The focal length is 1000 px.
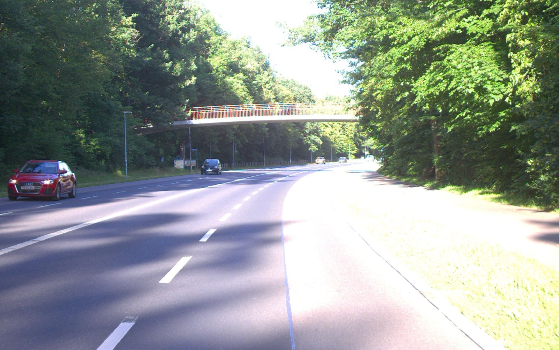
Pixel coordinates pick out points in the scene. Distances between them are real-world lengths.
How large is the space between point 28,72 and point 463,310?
1461 inches

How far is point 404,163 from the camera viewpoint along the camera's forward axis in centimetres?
7310

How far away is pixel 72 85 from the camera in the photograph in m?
57.8

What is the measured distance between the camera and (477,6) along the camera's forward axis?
3332 centimetres

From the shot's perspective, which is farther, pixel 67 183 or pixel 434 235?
pixel 67 183

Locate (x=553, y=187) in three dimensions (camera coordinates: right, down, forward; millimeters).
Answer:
(7055, 410, 25541)

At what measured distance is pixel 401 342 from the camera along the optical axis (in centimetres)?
845

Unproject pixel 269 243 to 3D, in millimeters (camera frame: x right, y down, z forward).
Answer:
(-153, 1277, 17863)

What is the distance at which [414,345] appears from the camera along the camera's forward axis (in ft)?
27.5

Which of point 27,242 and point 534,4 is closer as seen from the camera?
point 27,242

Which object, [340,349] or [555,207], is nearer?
[340,349]

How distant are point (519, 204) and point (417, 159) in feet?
116

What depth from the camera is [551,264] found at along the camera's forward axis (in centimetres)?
1356

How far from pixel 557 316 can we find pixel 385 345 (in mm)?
2139

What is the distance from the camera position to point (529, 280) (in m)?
11.3

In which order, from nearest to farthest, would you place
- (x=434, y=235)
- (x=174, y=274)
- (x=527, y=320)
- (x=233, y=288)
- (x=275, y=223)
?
(x=527, y=320)
(x=233, y=288)
(x=174, y=274)
(x=434, y=235)
(x=275, y=223)

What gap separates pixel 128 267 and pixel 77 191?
23.2 meters

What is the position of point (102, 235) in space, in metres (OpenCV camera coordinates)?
(-3.34, 1.21, 18.99)

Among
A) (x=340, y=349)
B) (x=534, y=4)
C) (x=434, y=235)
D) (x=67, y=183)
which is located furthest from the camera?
(x=67, y=183)

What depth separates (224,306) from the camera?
10.4 meters

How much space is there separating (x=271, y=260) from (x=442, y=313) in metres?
5.27

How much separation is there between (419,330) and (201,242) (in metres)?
9.10

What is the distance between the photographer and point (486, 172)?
4043 cm
